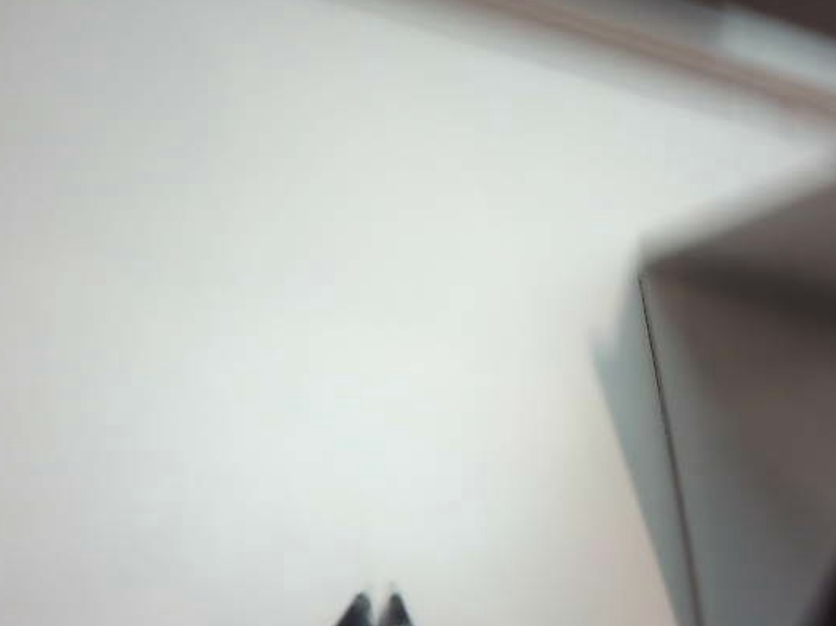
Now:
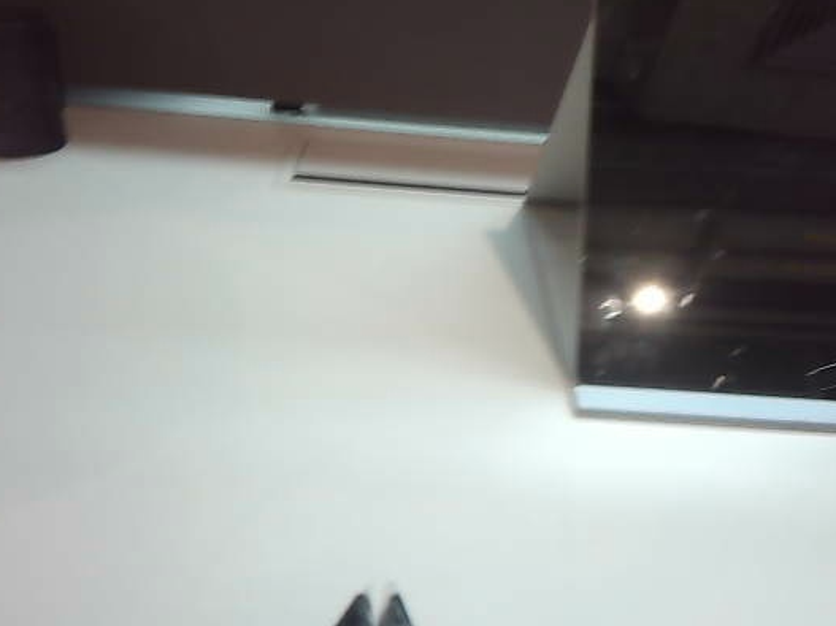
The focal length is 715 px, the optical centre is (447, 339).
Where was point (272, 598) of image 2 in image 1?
[216, 394]
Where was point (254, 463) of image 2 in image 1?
[213, 247]
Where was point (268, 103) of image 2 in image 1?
out of view
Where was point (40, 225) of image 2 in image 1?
out of view
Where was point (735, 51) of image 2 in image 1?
out of view
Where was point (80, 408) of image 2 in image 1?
[14, 141]
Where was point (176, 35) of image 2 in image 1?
out of view
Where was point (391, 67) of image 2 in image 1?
out of view
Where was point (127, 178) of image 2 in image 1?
out of view
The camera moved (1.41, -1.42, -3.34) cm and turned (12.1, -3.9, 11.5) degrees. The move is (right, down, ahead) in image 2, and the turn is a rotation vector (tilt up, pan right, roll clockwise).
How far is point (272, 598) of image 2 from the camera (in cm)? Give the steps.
Same point in image 1: (216, 394)
Lens distortion: small
Corrected for the turn = (216, 394) rotated by (-12.1, 3.9, -11.5) degrees = (291, 589)
Shift in x = 291 − 272 = 19 px
Pixels from centre = 291 − 447 = -156 px
Depth = (focal length × move right − pixels from centre × move ahead) ÷ shift = (715 × 1.41 − (-156) × (-3.34)) ÷ 19 = (1008.15 − 521.04) ÷ 19 = 487.11 ÷ 19 = 25.6 cm
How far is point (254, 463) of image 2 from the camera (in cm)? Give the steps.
Same point in image 1: (213, 247)
Lens distortion: small
Corrected for the turn = (213, 247) rotated by (-12.1, 3.9, -11.5) degrees = (267, 441)
Shift in y = 441 − 463 = -22 px
Pixels from centre = 441 − 339 = 102 px
Depth = (focal length × move down − pixels from centre × move ahead) ÷ shift = (715 × (-1.42) − 102 × (-3.34)) ÷ (-22) = (-1015.3 − (-340.68)) ÷ (-22) = -674.62 ÷ (-22) = 30.7 cm
